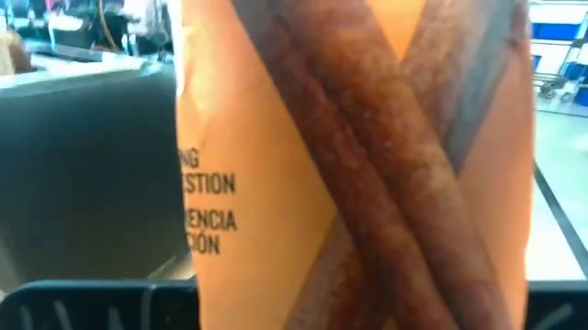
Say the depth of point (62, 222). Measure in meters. 0.181
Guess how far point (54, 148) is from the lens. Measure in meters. 0.172
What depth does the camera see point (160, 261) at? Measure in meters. 0.066
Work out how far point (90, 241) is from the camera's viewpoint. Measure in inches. 7.7
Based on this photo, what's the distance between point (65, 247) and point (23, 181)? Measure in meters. 0.048
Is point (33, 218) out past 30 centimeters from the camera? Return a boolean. false
